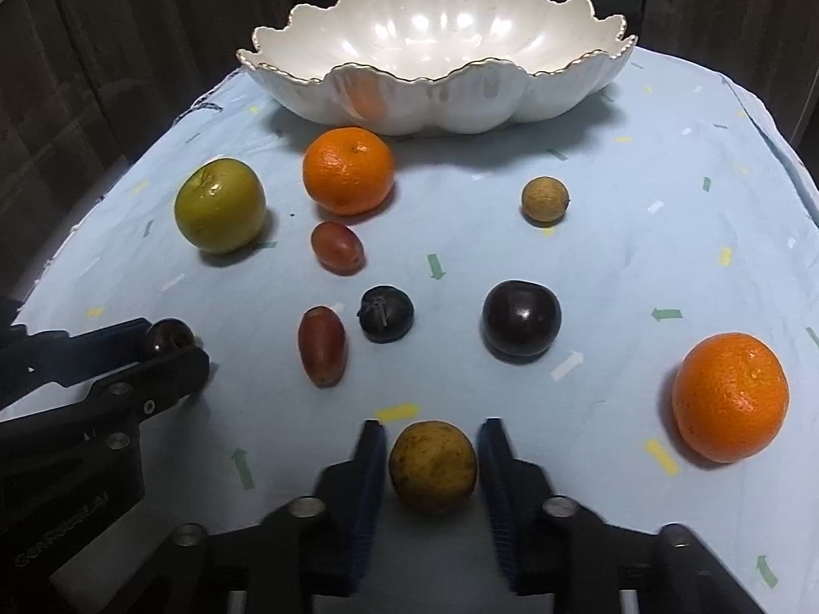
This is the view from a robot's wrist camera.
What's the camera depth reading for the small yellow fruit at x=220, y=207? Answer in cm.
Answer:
16 centimeters
